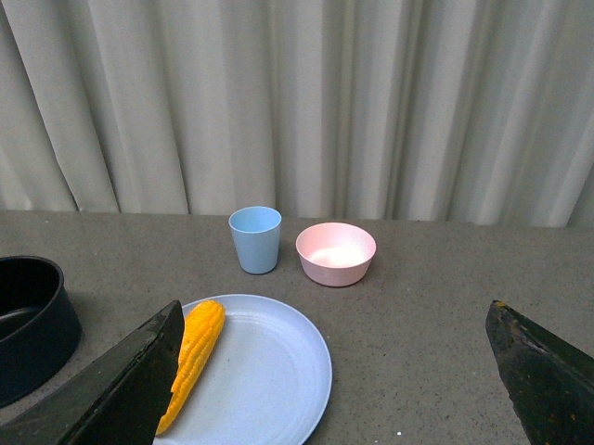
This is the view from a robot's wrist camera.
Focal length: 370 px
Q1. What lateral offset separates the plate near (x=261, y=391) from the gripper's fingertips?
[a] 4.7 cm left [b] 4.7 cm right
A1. [a]

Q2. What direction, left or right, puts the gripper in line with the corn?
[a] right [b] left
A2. [b]

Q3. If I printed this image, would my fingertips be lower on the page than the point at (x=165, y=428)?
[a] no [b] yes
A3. [a]

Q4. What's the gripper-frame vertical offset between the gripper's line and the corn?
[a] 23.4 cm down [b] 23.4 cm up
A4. [a]

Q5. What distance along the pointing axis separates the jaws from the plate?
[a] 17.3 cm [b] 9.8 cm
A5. [a]

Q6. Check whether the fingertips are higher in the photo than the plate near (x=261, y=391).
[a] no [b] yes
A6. [b]

